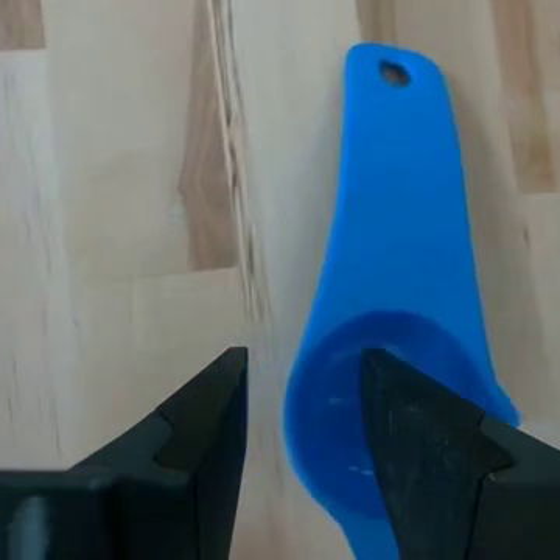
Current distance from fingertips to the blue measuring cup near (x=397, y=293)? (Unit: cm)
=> 3.1 cm
